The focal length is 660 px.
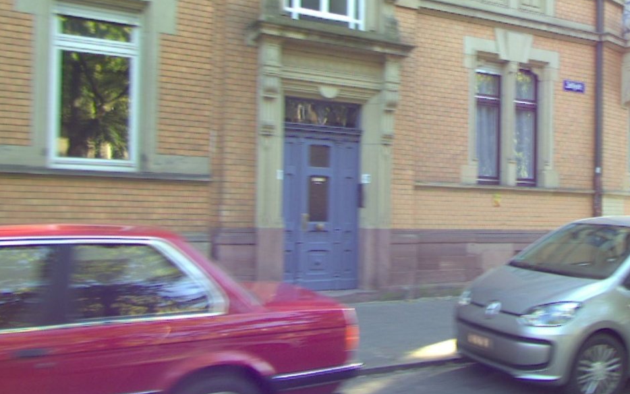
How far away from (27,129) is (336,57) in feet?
13.6

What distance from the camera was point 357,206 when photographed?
10.2m

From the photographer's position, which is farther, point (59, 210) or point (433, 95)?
point (433, 95)

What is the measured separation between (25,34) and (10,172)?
5.29ft

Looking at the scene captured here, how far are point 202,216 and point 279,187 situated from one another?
1.19m

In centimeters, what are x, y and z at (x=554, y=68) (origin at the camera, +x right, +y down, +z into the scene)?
(441, -228, 1182)

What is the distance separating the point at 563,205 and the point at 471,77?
2.91 metres

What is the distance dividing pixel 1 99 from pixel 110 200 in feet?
5.46

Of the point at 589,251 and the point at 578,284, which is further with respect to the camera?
the point at 589,251

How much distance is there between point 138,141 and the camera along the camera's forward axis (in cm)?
914

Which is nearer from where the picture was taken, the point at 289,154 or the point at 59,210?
the point at 59,210

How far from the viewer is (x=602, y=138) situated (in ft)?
39.8

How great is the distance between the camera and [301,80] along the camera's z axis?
9.71m

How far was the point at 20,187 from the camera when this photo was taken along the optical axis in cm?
852

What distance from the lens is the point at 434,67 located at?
10813 millimetres

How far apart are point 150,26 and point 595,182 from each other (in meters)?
8.23

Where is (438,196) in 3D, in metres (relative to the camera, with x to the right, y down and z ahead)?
(2.05, 0.00, 10.80)

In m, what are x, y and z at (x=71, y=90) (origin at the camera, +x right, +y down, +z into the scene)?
(-5.14, -2.19, 15.06)

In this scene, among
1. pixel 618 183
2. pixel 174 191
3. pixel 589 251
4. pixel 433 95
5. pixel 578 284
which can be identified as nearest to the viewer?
pixel 578 284

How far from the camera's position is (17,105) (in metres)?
8.53

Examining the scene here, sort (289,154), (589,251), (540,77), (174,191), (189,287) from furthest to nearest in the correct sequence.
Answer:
(540,77) → (289,154) → (174,191) → (589,251) → (189,287)

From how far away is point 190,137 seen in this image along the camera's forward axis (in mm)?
9254

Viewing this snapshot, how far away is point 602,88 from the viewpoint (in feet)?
39.9
